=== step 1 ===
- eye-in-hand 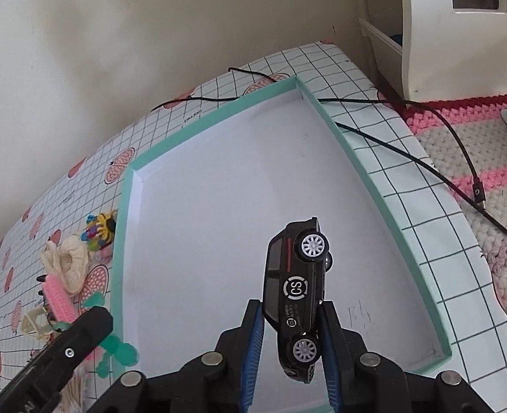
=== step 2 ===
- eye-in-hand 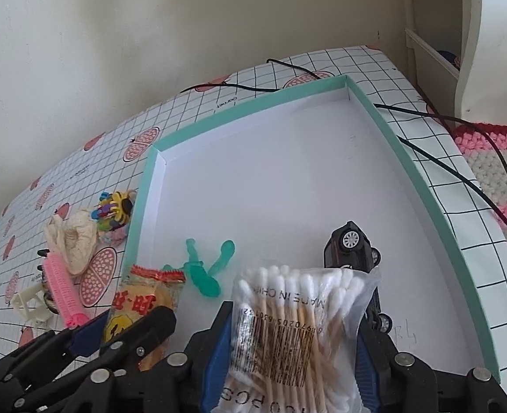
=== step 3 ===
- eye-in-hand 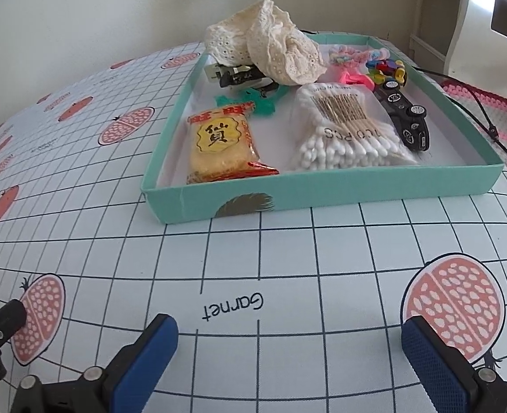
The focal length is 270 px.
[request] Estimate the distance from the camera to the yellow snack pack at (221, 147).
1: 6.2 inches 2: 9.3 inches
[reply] 1
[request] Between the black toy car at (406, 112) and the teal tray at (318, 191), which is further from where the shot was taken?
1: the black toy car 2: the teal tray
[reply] 1
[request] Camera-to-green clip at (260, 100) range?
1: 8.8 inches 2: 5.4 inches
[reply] 1
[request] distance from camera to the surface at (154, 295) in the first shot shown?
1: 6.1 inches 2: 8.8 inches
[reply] 2
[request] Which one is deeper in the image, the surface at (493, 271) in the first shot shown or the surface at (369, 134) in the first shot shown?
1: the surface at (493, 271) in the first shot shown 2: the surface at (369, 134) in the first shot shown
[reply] 2
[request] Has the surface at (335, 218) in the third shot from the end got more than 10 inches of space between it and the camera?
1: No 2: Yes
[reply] 1
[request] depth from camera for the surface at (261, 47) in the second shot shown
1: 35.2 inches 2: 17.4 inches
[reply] 2
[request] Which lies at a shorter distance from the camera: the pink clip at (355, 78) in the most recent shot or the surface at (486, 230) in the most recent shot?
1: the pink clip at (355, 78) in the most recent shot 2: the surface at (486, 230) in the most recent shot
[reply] 2
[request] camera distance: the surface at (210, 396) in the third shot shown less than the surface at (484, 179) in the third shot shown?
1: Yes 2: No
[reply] 1
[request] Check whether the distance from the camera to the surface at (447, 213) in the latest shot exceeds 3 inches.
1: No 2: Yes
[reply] 2
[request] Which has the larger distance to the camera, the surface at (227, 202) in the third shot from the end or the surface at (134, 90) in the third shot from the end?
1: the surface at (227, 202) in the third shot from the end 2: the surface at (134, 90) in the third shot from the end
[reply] 2
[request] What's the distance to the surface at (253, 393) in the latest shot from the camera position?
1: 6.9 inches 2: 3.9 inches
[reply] 2
